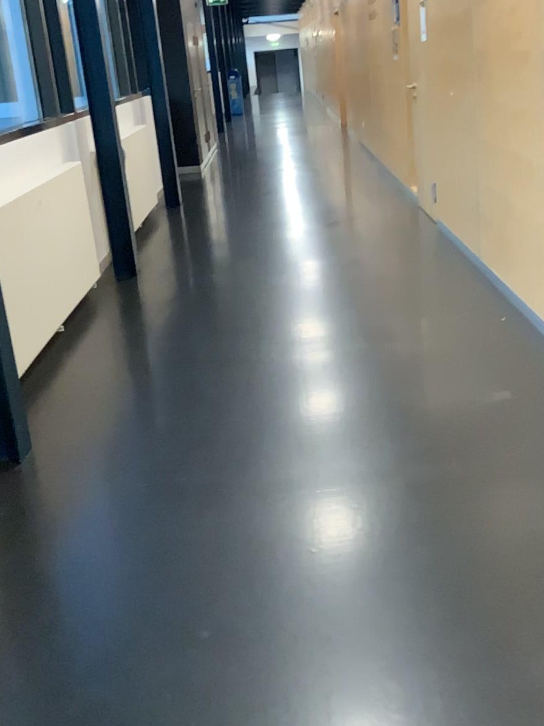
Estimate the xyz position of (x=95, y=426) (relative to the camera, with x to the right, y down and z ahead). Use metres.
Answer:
(-0.71, 0.26, 3.99)

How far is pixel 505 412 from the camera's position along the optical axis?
3682 millimetres

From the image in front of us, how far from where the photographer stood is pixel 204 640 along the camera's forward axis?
2.47m

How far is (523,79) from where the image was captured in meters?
4.48

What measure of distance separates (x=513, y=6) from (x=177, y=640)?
345cm

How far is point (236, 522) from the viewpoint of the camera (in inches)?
121

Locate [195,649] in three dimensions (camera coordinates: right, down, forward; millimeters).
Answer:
(-188, 710, 2430)

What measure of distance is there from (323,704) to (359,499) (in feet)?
3.36

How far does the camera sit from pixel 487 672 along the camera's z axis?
2.21 metres

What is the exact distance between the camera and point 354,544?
2.85 m

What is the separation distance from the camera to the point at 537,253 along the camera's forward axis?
4.56 metres

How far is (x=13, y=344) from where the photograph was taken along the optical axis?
14.7 feet

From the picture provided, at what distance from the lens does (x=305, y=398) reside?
4020 mm

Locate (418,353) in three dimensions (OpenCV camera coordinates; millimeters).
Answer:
(680, -45, 4438)
